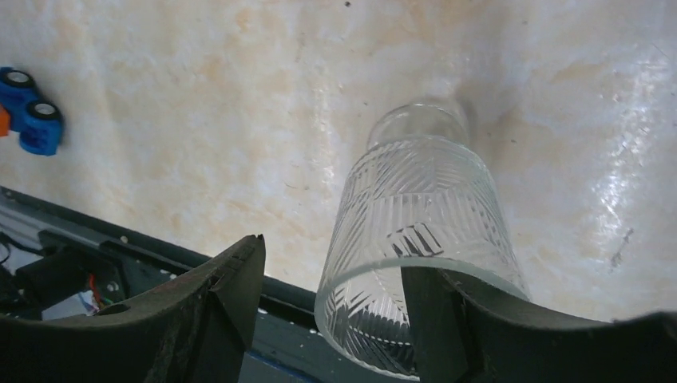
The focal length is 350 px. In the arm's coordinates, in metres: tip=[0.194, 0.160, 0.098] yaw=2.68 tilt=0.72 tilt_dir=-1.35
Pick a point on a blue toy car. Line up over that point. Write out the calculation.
Blue toy car: pixel (36, 121)
Going straight down, the gripper lands at: (397, 187)
Error right in the image ≈ -0.391 m
Error up in the image ≈ 0.021 m
Image right, in the arm's axes = (cos(yaw), sin(yaw)) = (cos(2.68), sin(2.68)) = (-0.895, 0.445)
Image up, in the arm's axes = (-sin(yaw), cos(yaw)) = (-0.445, -0.895)
Move = error right × image right + error up × image up = -0.391 × (-0.895, 0.445) + 0.021 × (-0.445, -0.895) = (0.341, -0.193) m
New position = tip + move = (0.194, 0.160) + (0.341, -0.193) = (0.535, -0.033) m
Length of the move = √(0.341² + (-0.193)²) = 0.392 m
Lined up before the move (within 0.02 m)? 0.392 ≥ 0.02, so no
